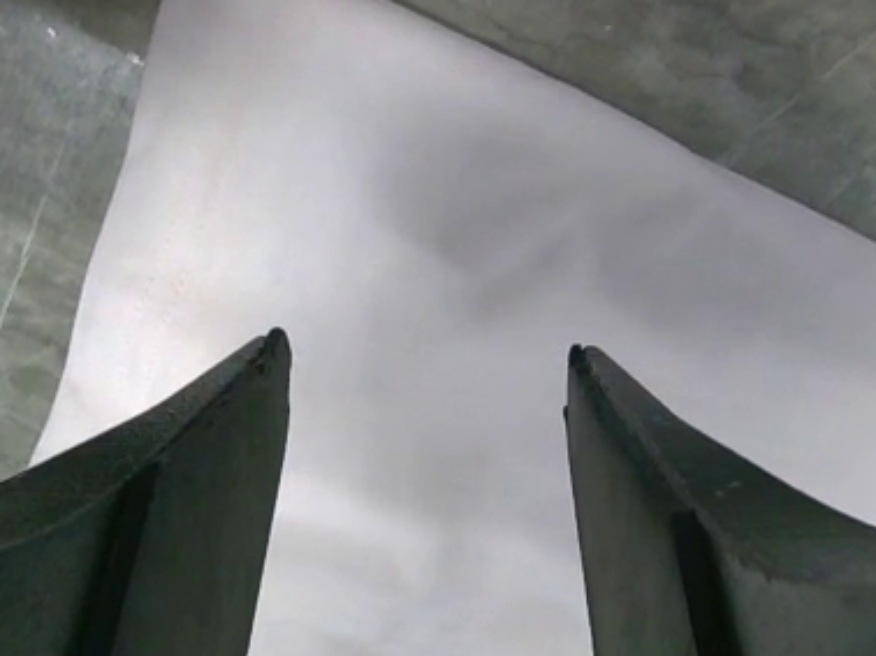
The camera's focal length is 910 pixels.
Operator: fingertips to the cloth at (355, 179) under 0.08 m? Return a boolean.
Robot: true
